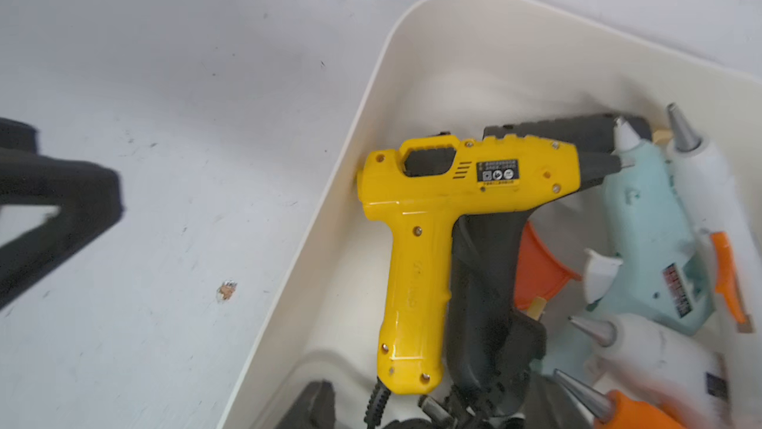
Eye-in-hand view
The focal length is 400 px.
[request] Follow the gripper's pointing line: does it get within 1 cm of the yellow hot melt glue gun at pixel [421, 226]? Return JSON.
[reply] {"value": false}
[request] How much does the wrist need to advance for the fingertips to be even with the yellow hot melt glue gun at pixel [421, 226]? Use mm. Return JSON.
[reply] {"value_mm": 96}
